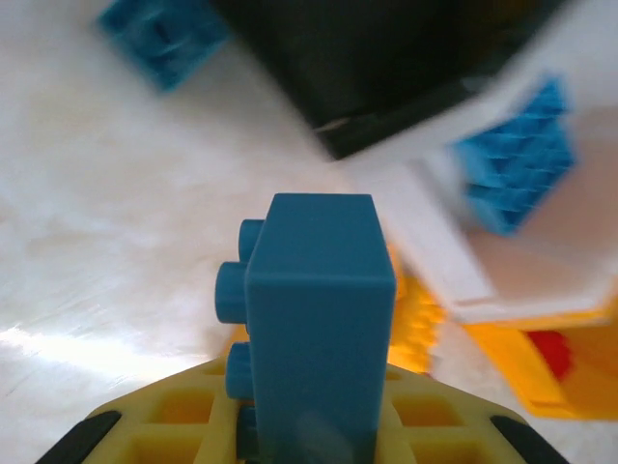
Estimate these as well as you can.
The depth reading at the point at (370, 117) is 14.1 cm.
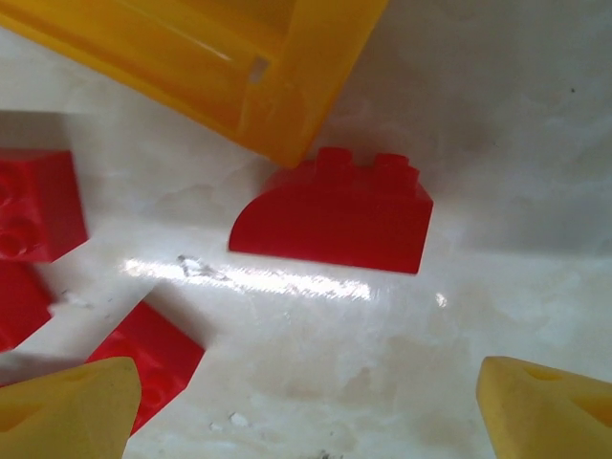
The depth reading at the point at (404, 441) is 15.5 cm.
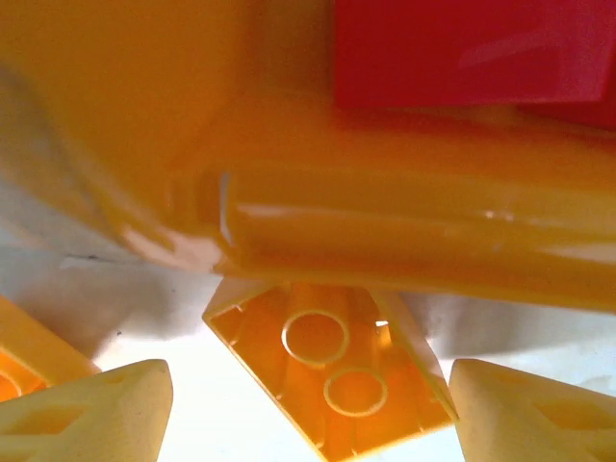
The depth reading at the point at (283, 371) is 8.5 cm.
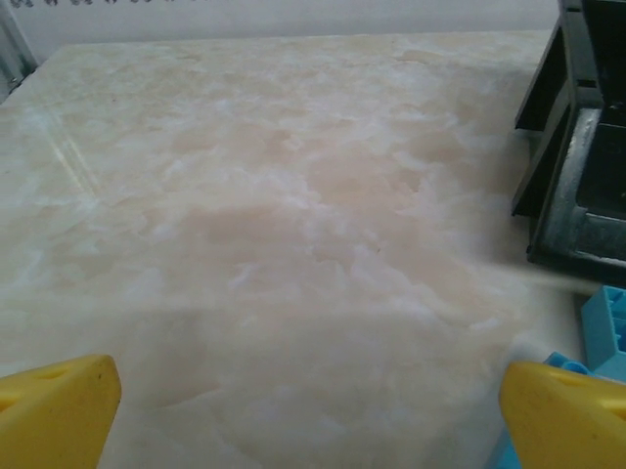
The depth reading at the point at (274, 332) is 17.6 cm.
